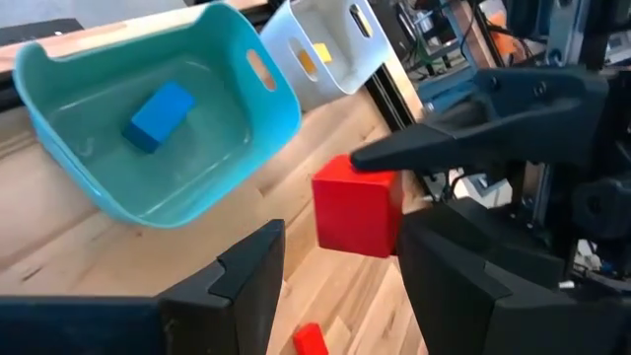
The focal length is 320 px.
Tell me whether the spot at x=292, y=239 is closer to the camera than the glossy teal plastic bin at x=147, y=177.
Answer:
nope
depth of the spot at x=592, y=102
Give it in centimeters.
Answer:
11.3 centimeters
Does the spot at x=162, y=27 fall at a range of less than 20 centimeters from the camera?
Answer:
nope
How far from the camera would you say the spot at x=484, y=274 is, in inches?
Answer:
2.7 inches
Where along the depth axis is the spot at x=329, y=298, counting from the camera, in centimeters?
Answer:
40.4 centimeters
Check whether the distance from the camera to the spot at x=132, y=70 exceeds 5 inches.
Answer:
yep
